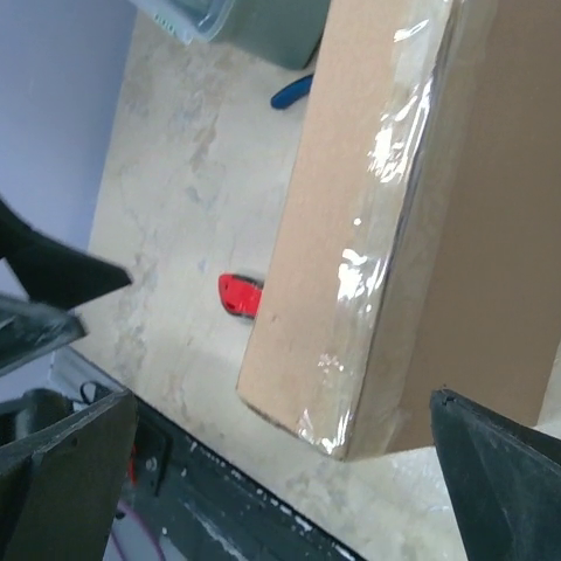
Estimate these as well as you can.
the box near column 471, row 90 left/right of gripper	right
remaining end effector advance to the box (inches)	3.6
